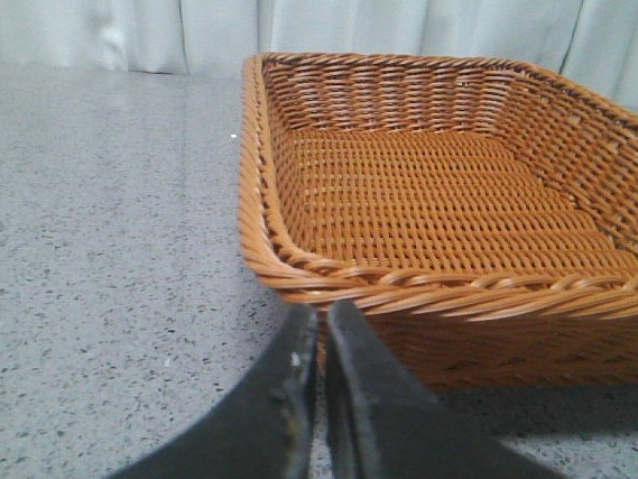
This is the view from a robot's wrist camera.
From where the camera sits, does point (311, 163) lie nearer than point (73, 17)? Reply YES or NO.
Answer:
YES
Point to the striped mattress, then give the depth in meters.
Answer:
I can't answer that: there isn't a striped mattress in the photo.
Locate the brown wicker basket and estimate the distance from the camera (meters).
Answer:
(454, 289), 0.15m
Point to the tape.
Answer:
I can't tell, because I don't see any tape.
